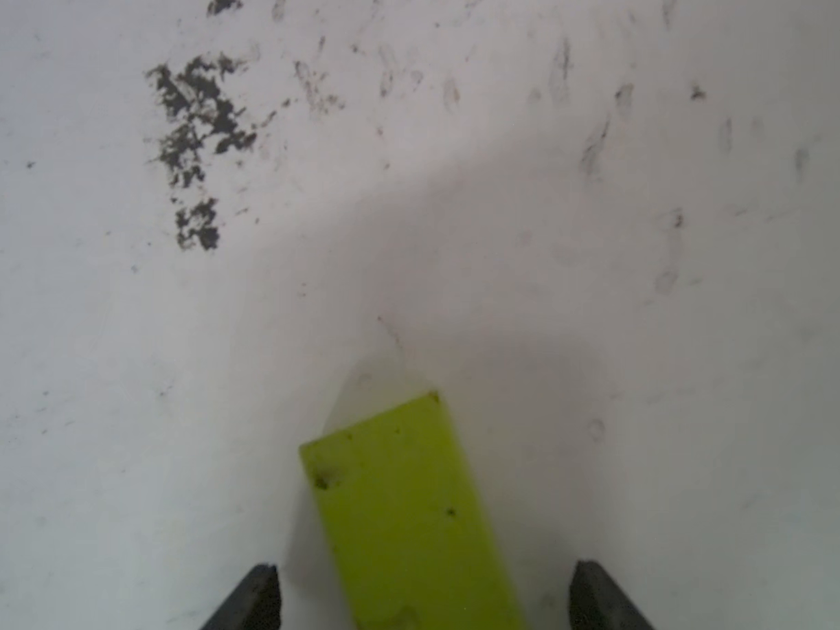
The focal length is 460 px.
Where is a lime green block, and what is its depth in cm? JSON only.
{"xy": [429, 591], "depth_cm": 8.4}
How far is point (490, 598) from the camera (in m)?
0.083
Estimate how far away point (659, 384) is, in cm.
10.0
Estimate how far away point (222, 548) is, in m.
0.104
